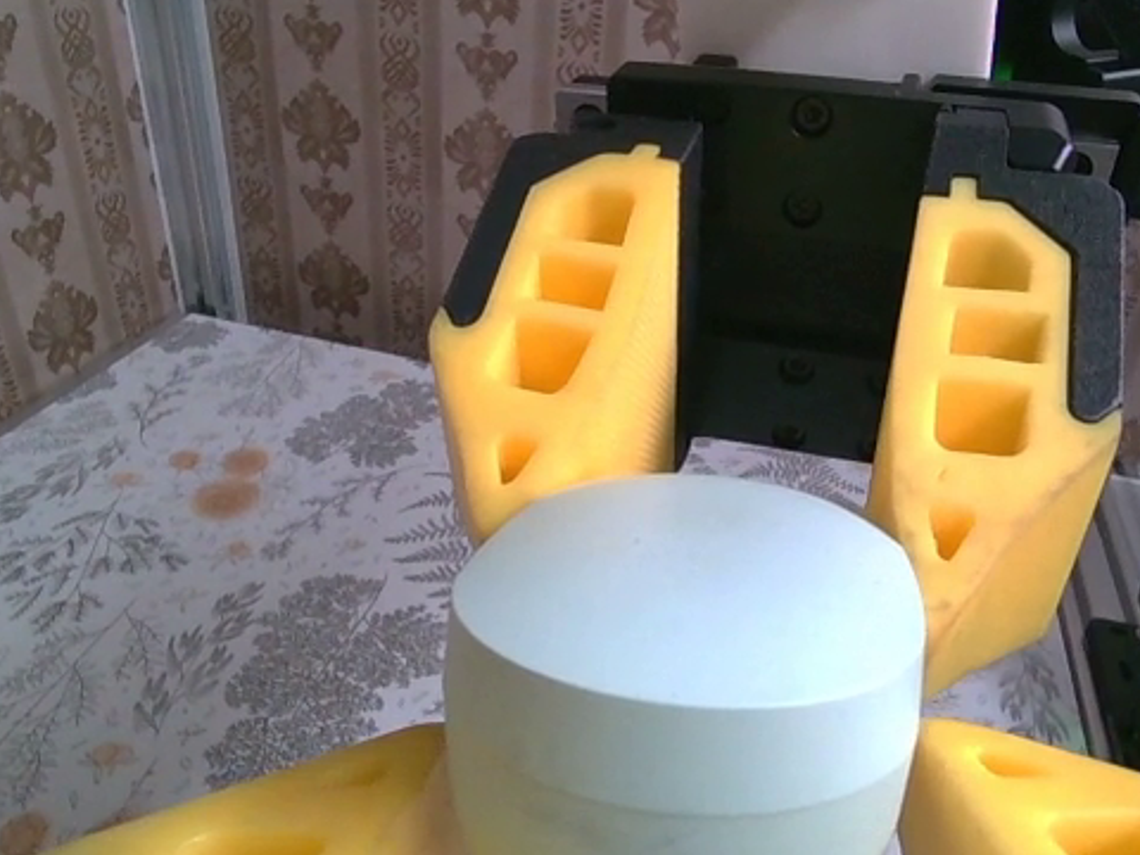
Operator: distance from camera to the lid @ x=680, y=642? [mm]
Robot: 67mm
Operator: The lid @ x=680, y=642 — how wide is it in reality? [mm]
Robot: 37mm
